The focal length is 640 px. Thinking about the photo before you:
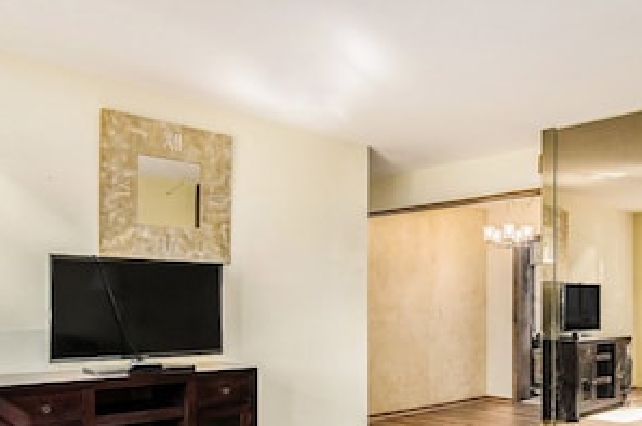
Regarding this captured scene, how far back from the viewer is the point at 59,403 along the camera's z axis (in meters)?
2.89

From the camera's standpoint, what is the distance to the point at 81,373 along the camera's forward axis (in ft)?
10.6

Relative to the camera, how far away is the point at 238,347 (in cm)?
409

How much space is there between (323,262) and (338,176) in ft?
2.16

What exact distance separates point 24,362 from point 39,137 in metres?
1.15

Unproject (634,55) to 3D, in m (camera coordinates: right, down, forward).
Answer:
(1.56, -0.77, 3.18)

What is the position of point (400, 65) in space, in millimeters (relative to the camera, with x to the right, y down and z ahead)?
(422, -735, 3369)

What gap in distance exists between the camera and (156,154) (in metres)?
3.87

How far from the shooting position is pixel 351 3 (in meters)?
2.74

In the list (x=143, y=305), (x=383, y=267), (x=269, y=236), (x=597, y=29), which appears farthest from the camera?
(x=383, y=267)

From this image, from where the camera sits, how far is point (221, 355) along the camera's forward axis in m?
3.97

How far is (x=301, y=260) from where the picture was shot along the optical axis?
4.48 meters

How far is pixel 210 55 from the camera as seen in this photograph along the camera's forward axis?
3.30 m

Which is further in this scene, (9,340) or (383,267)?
(383,267)

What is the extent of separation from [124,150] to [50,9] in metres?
0.97

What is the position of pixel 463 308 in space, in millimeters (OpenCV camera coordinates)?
(1775, 1185, 7666)

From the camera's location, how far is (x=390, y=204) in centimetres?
575

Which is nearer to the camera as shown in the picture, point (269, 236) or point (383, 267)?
point (269, 236)

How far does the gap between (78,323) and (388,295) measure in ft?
13.2

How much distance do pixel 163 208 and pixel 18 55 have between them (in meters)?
1.03

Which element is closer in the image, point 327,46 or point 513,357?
point 327,46

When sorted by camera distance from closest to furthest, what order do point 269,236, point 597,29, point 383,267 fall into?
point 597,29
point 269,236
point 383,267

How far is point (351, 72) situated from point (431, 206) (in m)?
2.22
